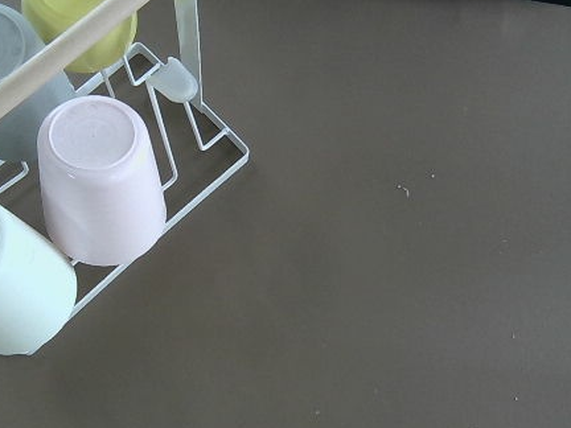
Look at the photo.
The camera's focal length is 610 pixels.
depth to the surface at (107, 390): 16.9 inches
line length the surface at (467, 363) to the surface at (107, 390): 10.5 inches
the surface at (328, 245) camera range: 19.0 inches
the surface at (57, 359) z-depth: 17.0 inches
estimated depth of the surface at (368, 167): 19.9 inches
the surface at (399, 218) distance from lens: 19.5 inches
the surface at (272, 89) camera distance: 20.3 inches
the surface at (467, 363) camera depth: 18.4 inches
